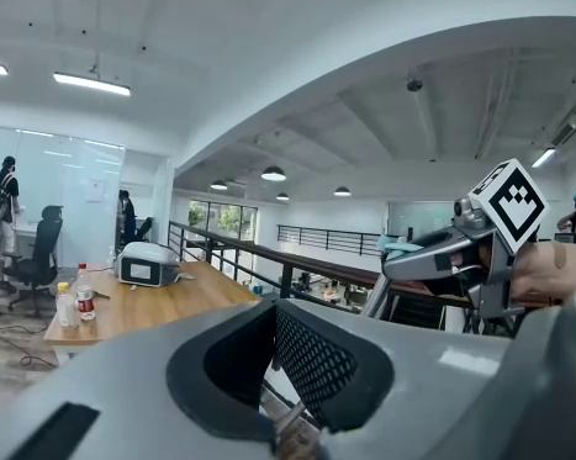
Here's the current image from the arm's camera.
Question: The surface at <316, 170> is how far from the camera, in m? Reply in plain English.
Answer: Close to 6.8 m.

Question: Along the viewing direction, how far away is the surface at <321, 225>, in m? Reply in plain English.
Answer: The surface at <321, 225> sits about 7.4 m away.

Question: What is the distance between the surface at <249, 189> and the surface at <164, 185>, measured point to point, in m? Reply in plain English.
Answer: They're about 3.8 m apart.

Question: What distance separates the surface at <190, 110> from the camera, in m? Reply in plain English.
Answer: The surface at <190, 110> sits about 3.2 m away.

